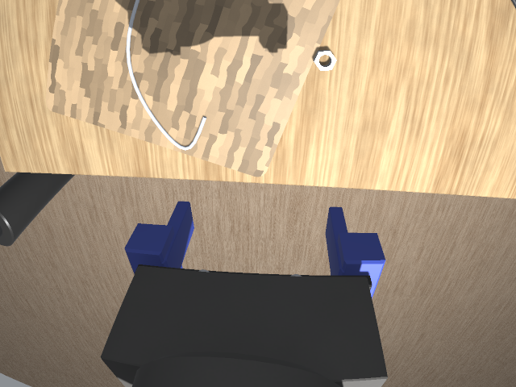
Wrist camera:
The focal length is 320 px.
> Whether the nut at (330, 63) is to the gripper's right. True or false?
true
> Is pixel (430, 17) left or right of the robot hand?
right
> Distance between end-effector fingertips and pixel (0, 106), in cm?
41.5cm
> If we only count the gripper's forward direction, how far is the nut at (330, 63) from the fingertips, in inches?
7.3in
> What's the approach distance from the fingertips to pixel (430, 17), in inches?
7.8in
